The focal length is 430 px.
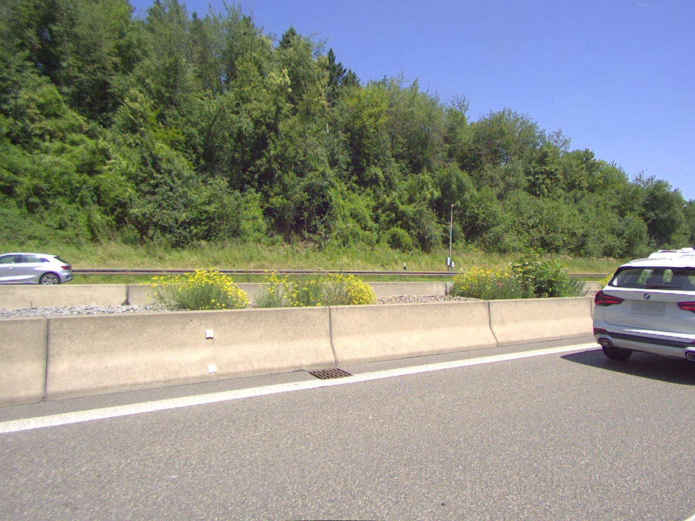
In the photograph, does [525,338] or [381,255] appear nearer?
[525,338]

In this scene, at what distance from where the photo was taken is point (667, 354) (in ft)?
17.1

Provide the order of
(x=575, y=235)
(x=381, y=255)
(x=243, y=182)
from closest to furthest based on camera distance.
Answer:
(x=381, y=255) < (x=243, y=182) < (x=575, y=235)

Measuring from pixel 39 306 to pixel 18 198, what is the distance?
27.8 meters

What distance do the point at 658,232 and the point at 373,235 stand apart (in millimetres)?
64129

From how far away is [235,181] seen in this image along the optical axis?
38.2 meters

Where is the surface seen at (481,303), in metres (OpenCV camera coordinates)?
(2.55, 0.80, 8.22)

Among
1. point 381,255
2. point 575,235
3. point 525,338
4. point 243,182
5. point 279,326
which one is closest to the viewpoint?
point 279,326

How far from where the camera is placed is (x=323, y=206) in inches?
1582

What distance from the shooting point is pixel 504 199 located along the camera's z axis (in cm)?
5176

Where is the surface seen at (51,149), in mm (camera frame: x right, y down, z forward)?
(-21736, -7866, 30895)

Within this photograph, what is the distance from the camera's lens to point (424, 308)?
24.3 ft

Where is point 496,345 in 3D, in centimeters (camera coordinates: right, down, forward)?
(270, 148, 784)

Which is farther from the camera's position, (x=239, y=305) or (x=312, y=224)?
(x=312, y=224)

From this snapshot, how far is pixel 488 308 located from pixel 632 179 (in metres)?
84.3

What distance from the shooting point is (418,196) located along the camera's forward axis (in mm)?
43782

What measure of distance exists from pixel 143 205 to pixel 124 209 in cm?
180

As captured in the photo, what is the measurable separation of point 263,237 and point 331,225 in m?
5.75

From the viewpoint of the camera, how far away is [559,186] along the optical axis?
7153 centimetres

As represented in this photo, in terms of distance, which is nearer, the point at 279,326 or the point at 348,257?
the point at 279,326

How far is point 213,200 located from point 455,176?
26788mm

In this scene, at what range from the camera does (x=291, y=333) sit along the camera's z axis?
237 inches

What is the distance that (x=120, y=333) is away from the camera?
4.85 metres
